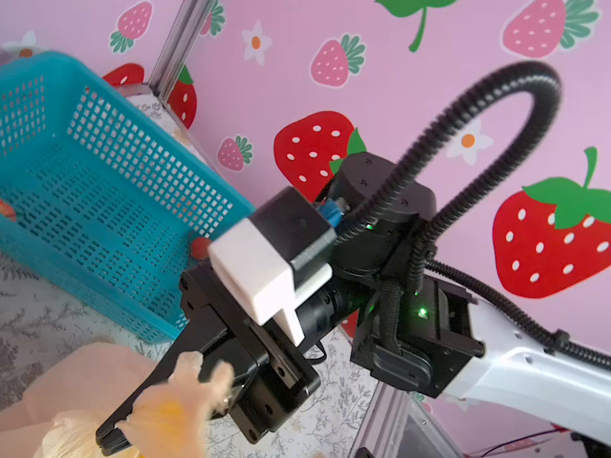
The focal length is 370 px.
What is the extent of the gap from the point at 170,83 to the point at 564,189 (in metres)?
0.73

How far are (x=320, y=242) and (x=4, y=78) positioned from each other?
47.4cm

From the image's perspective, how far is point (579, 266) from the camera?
0.58 meters

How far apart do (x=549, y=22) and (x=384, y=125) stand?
0.23m

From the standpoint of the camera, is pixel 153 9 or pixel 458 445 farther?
pixel 458 445

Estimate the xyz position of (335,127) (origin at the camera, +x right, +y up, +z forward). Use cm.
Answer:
(5.0, 16.2, 67.4)

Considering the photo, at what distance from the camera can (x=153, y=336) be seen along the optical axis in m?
0.44

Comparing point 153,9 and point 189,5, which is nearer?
point 153,9

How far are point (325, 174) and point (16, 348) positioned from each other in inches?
20.81

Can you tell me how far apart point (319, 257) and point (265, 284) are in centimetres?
2.6

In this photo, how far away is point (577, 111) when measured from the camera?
52.1 centimetres

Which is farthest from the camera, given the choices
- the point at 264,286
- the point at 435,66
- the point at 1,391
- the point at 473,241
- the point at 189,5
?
the point at 189,5

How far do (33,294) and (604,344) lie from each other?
82.0 cm

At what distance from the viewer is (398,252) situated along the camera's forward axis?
232mm

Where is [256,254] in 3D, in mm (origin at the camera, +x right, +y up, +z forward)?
(-20, -10, 146)

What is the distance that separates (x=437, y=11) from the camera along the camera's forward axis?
0.56 metres

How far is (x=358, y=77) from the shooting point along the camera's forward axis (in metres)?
0.63

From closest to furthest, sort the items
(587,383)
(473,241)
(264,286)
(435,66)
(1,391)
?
1. (264,286)
2. (587,383)
3. (1,391)
4. (435,66)
5. (473,241)

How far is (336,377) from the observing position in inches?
26.15

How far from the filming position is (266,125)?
734 millimetres

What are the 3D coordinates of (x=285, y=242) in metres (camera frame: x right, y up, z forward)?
(-0.009, -0.006, 0.148)

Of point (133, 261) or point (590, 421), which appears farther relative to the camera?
point (133, 261)

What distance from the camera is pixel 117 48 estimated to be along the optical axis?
65.3 cm
